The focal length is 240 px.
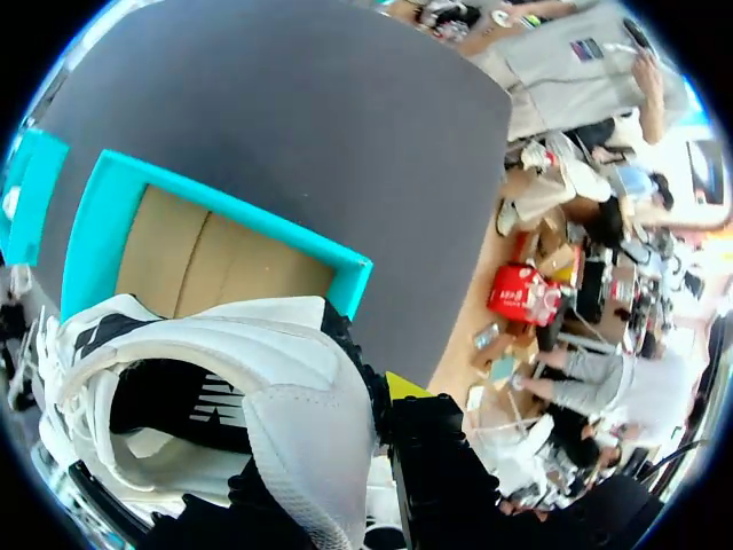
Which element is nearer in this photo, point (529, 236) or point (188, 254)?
point (188, 254)

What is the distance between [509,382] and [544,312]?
673mm

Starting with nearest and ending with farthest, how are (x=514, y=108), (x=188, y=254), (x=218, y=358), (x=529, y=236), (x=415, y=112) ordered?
1. (x=218, y=358)
2. (x=188, y=254)
3. (x=415, y=112)
4. (x=514, y=108)
5. (x=529, y=236)

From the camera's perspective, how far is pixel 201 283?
0.29m

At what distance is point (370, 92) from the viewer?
348 mm

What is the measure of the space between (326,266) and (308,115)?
10.05 inches

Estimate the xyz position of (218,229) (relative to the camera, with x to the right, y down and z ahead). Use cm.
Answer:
(-21.0, -7.3, 29.7)

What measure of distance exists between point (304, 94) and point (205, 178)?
8.51 inches

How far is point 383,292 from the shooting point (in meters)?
0.38

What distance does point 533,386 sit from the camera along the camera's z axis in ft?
4.25

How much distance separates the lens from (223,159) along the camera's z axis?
294mm

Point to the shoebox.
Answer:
(344,265)

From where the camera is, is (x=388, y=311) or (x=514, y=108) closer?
(x=388, y=311)

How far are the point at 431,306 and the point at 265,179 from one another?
1.110 feet

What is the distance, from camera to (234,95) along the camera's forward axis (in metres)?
0.28

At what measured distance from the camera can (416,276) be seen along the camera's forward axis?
0.39 m

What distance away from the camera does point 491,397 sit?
1477 mm

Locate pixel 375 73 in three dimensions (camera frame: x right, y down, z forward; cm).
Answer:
(2.0, -40.3, 34.6)
